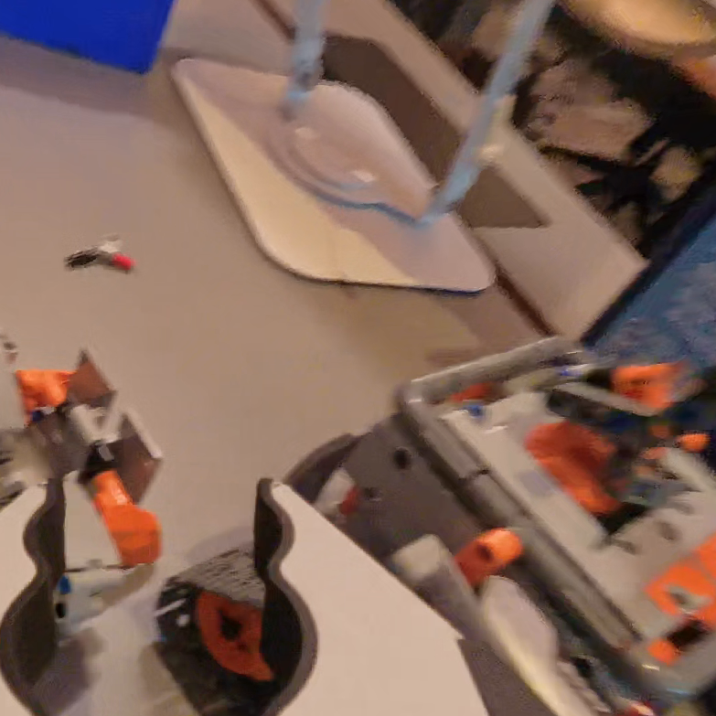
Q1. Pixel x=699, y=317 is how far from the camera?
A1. Estimated at 0.348 metres.

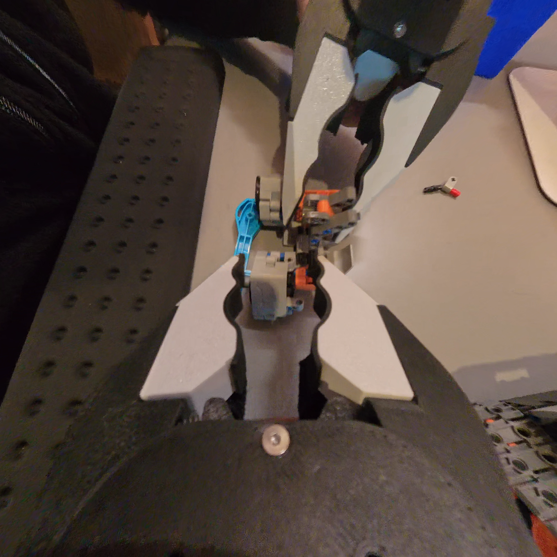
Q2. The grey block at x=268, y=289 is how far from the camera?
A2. Estimated at 0.150 metres.

